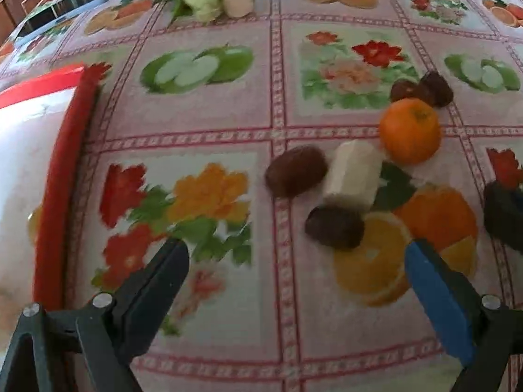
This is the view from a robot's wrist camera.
As a diptych made by cutting this image in two, which panel omits the orange at pixel 410,131, right or left?
Left
If you pull the red-rimmed white tray at pixel 67,138 toward the centre of the photo, on which side of it are you, right or left?
Right
